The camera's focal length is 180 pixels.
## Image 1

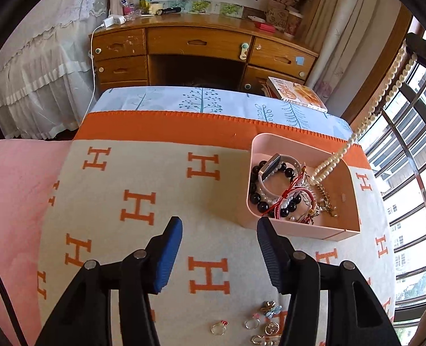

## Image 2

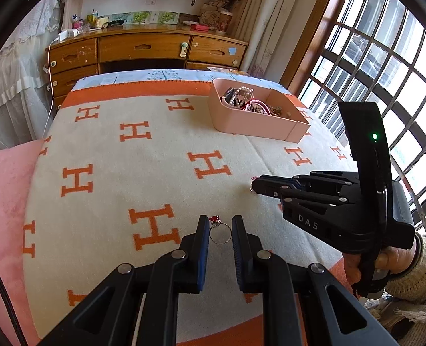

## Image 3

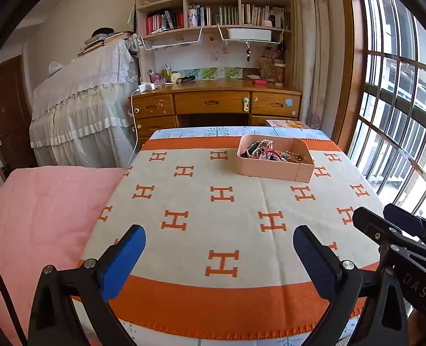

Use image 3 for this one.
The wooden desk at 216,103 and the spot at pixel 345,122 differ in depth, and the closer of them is the spot at pixel 345,122.
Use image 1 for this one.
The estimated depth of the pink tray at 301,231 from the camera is 191 millimetres.
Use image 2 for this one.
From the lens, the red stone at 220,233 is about 174 millimetres away.
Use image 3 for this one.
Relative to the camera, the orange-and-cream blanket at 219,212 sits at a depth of 315 millimetres.
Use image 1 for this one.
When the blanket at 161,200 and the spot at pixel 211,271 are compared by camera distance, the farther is the blanket at 161,200.
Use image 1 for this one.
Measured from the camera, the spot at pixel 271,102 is 367 millimetres away.
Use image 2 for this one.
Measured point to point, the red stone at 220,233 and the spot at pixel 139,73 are 432 millimetres apart.
